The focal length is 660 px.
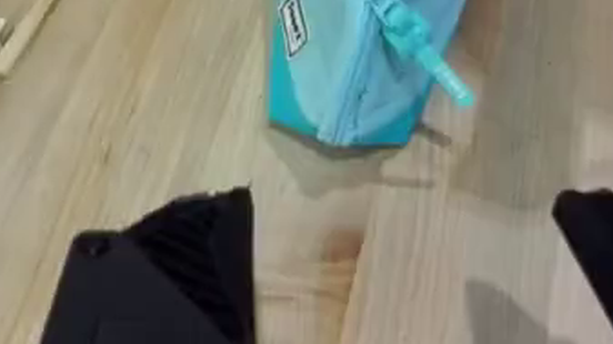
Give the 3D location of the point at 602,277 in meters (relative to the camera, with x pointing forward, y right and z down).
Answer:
(0.184, 0.079, 0.028)

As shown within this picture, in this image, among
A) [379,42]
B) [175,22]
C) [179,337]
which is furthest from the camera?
[175,22]

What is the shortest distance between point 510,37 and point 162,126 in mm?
204

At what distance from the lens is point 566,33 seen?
0.386m

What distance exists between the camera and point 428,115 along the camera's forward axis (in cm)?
36.5

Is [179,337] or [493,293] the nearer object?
[179,337]

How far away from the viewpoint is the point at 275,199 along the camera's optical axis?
0.347 m

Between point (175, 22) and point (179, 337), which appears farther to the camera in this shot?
point (175, 22)

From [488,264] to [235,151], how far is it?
0.141 m

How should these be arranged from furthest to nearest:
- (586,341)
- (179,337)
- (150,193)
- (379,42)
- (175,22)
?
(175,22), (150,193), (586,341), (379,42), (179,337)

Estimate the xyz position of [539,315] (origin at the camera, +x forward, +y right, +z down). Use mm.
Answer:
(320, 108, 67)

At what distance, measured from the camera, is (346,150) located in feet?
1.173

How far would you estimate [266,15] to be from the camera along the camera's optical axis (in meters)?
0.396

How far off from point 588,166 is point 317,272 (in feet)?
0.490

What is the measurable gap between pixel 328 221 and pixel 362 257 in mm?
25

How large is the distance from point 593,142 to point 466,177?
6.9 centimetres

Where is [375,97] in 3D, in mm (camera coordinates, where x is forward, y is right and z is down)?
(316, 32, -35)

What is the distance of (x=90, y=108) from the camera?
0.372 m

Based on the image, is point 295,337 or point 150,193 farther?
point 150,193

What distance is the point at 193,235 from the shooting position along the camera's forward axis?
164 millimetres

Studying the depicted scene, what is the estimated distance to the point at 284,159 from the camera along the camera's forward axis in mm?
356

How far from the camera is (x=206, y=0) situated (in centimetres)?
40.1
